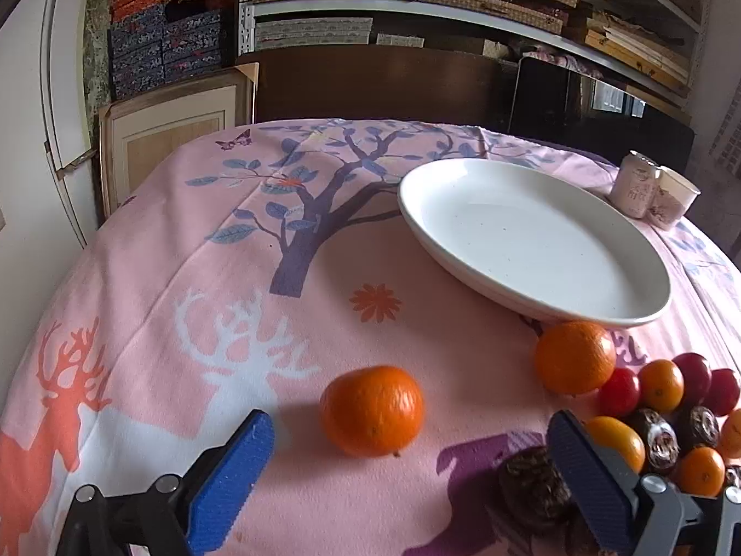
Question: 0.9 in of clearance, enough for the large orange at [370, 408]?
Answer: no

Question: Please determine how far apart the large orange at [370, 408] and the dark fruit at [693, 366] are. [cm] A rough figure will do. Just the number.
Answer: 21

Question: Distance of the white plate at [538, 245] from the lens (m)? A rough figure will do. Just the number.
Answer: 0.28

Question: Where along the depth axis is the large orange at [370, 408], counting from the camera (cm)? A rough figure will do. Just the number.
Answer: 13

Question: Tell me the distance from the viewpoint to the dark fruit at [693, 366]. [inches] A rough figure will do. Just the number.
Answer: 7

